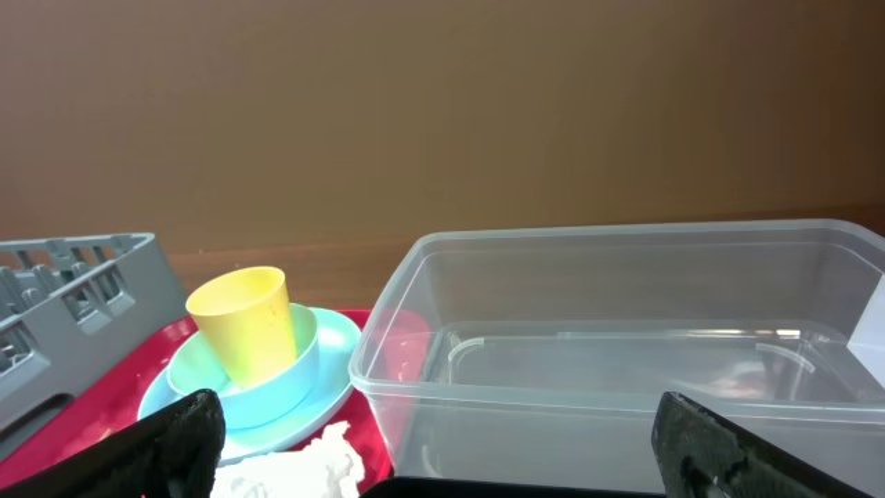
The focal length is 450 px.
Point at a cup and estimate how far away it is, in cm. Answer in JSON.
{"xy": [238, 305], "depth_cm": 35.9}
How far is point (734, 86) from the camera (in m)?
0.50
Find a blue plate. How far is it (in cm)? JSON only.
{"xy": [259, 440], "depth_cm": 32.1}
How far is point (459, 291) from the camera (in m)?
0.39
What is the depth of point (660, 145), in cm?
54.2
